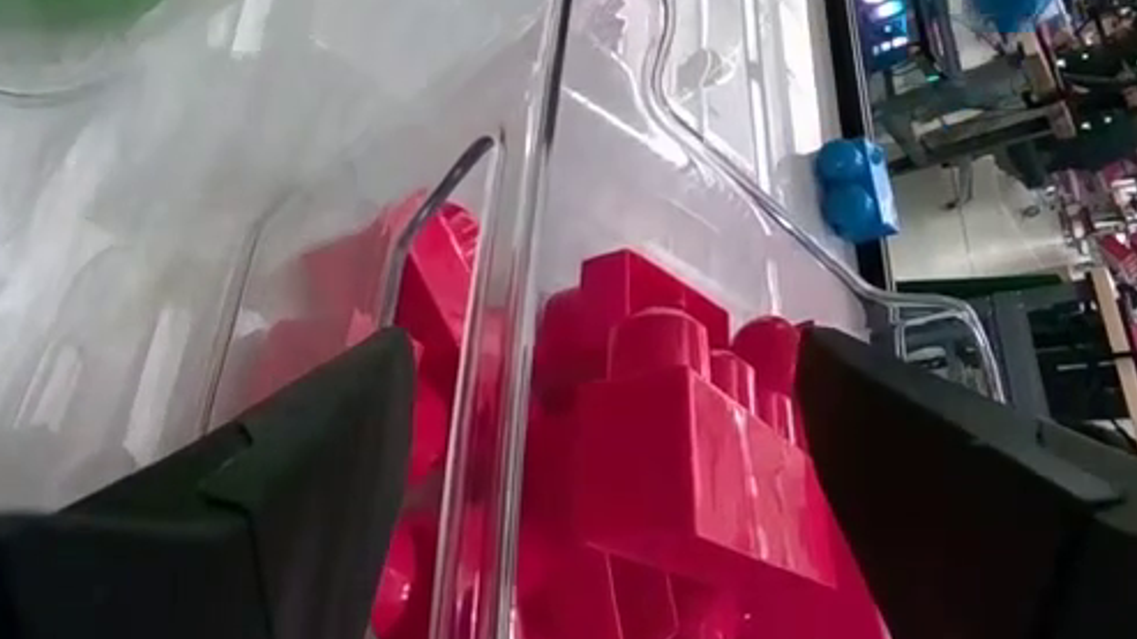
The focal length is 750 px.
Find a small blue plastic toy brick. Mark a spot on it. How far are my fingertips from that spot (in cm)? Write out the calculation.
Where the fingertips would meet: pixel (609, 374), depth: about 10.9 cm
Small blue plastic toy brick: pixel (856, 199), depth: about 49.2 cm
Forward = object depth - fingertip depth = 49.2 - 10.9 = 38.3 cm
Right of the fingertips: about 20.1 cm
Down from the fingertips: about -5.0 cm
Distance = sqrt(forward^2 + right^2 + down^2) = sqrt(38.3^2 + 20.1^2 + (-5.0)^2) = 43.5 cm
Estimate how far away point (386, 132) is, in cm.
22.6
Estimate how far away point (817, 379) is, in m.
0.10
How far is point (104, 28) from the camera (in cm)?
16.0
